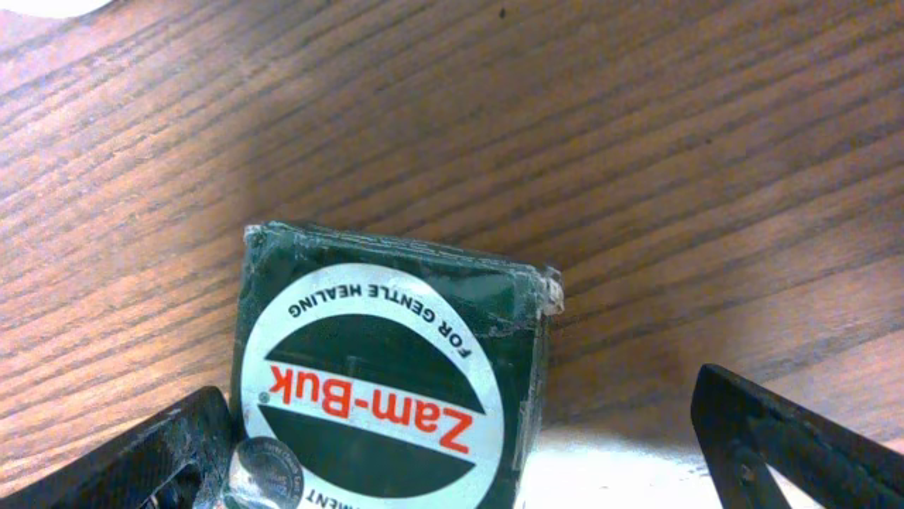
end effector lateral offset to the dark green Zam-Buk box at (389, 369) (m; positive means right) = -0.011
